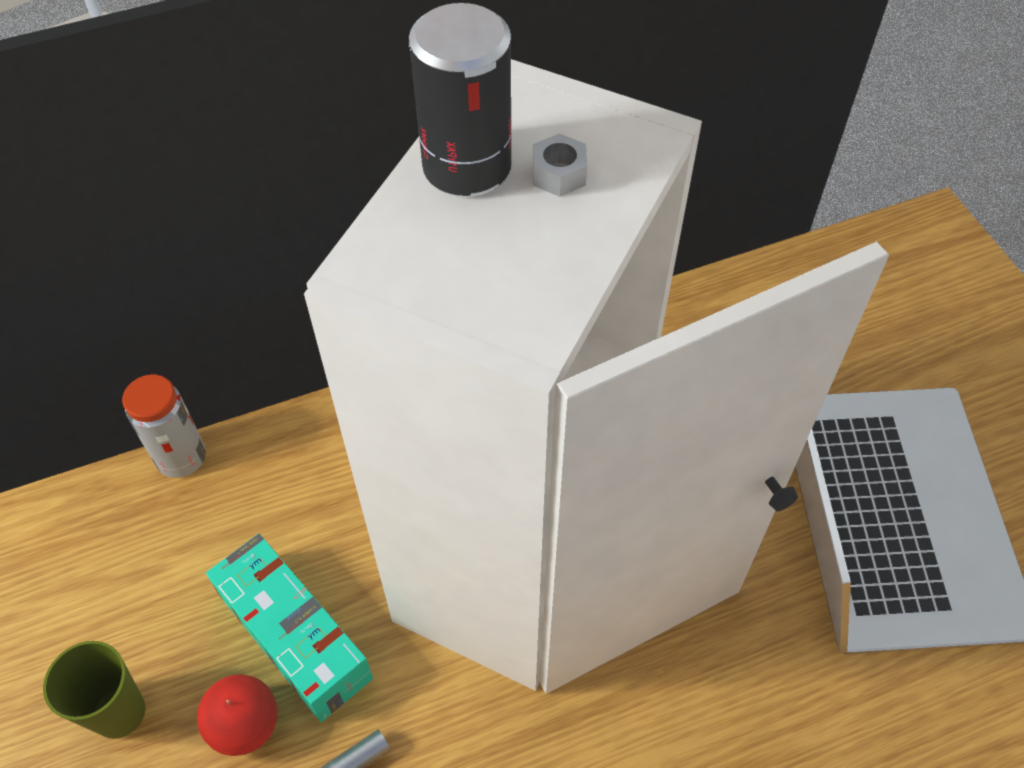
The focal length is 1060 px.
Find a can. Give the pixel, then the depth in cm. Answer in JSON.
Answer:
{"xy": [463, 97], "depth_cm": 68.9}

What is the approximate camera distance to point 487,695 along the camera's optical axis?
1.181m

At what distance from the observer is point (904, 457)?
4.370 ft

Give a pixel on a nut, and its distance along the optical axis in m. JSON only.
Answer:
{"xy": [563, 154], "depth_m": 0.782}

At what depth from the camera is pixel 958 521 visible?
1.284m

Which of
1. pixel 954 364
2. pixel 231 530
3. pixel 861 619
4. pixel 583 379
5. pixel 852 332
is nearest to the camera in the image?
pixel 583 379

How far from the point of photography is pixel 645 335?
3.372 feet

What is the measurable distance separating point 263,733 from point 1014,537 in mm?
904

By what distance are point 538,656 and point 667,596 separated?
14.9 centimetres

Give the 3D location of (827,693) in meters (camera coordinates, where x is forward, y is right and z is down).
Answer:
(1.181, 0.351, 0.345)

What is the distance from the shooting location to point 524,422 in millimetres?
721

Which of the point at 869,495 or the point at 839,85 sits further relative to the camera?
the point at 839,85

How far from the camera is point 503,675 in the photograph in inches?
47.00

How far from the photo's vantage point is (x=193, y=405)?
69.24 inches

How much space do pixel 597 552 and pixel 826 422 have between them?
1.849 ft

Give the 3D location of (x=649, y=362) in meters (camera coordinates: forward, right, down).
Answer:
(0.691, 0.090, -0.014)

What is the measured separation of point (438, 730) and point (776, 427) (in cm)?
53.0

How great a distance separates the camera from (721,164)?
70.21 inches

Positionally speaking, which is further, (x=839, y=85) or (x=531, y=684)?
(x=839, y=85)
